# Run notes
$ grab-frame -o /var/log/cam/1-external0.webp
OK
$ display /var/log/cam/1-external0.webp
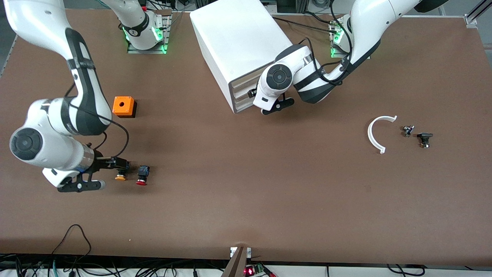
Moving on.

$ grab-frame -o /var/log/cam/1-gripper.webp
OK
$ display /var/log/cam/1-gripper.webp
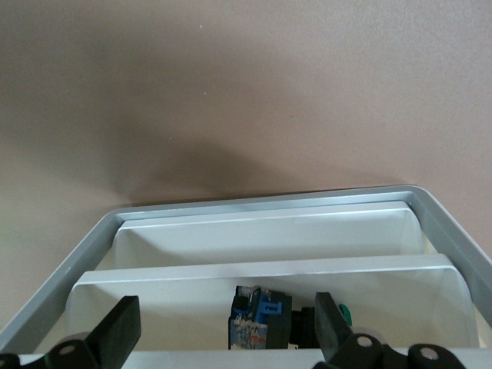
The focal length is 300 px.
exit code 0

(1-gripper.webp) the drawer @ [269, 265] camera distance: 19.8 cm
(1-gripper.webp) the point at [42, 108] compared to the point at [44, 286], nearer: the point at [44, 286]
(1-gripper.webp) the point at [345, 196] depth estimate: 24.0 cm
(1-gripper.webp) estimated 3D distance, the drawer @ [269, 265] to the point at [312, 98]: 12.4 cm
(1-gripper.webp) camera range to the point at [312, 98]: 22.0 cm
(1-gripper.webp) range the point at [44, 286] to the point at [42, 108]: 14.5 cm
